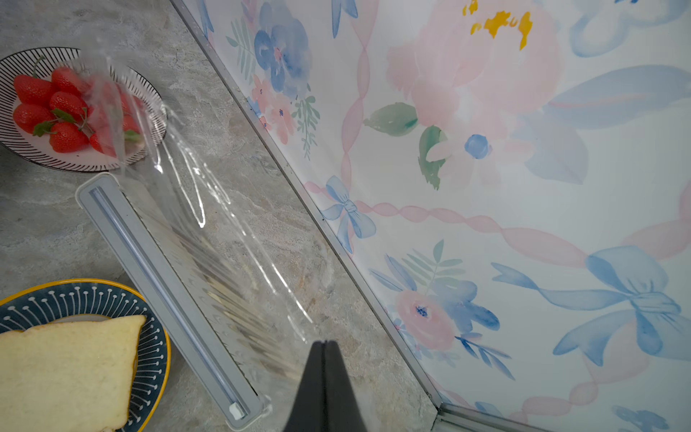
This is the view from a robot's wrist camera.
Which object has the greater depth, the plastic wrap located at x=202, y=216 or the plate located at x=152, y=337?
plastic wrap
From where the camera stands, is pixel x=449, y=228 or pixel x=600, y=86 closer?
pixel x=600, y=86
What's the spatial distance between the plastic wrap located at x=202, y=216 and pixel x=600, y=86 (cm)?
53.7
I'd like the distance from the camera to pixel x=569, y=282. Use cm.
31.9
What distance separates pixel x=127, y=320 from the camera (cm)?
30.9
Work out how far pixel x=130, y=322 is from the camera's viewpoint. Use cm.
31.1
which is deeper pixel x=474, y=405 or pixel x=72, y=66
pixel x=474, y=405
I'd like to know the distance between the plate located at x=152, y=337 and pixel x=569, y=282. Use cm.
56.6
